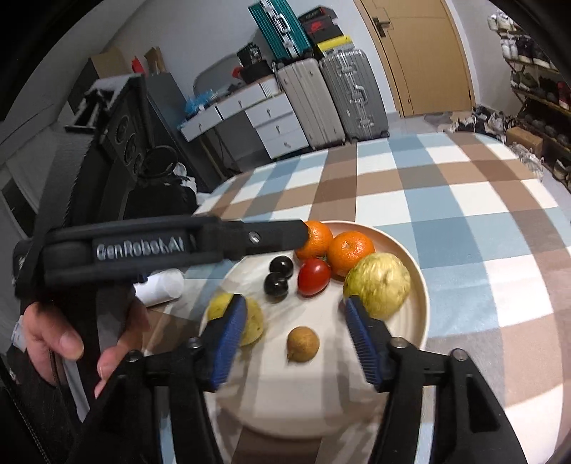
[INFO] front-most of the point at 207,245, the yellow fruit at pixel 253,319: the point at 207,245
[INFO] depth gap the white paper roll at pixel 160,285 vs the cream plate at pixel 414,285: 4.0 inches
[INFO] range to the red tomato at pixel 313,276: 7.6 inches
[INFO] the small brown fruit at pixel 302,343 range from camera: 6.0 inches
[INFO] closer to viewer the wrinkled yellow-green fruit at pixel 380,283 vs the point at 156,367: the point at 156,367
